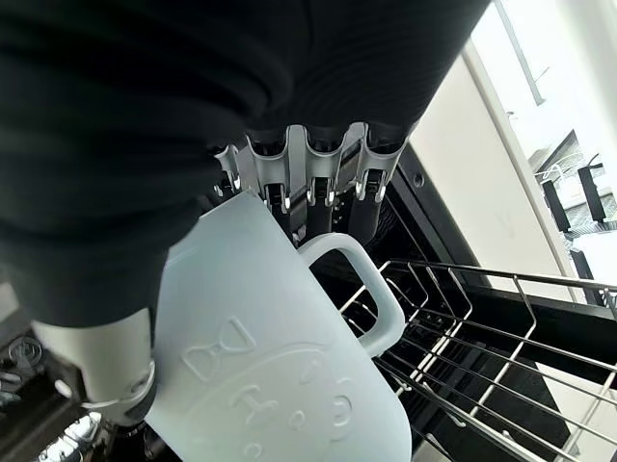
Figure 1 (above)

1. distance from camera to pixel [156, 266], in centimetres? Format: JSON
{"value_cm": 6.7}
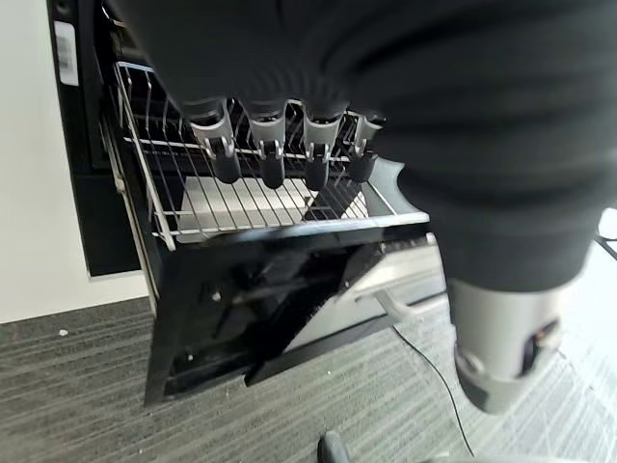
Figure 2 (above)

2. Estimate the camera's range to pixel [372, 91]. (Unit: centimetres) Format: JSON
{"value_cm": 6.1}
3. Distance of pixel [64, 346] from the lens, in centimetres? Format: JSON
{"value_cm": 56.4}
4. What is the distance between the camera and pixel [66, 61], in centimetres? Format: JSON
{"value_cm": 28.8}
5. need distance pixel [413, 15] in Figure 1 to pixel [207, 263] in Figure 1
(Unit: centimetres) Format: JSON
{"value_cm": 8.5}
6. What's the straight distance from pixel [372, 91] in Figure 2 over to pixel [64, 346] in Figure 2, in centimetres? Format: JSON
{"value_cm": 72.9}
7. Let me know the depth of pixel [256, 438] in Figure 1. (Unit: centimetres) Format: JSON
{"value_cm": 10.8}
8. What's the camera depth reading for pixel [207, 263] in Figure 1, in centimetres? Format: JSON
{"value_cm": 10.4}
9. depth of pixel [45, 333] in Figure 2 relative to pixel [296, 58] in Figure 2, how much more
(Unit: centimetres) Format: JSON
{"value_cm": 50.0}
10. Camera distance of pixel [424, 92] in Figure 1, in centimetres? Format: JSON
{"value_cm": 7.4}
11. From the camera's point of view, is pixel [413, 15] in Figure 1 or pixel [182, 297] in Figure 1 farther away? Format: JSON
{"value": "pixel [182, 297] in Figure 1"}
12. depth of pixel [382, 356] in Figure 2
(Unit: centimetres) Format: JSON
{"value_cm": 90.8}
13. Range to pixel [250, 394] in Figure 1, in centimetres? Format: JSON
{"value_cm": 10.6}
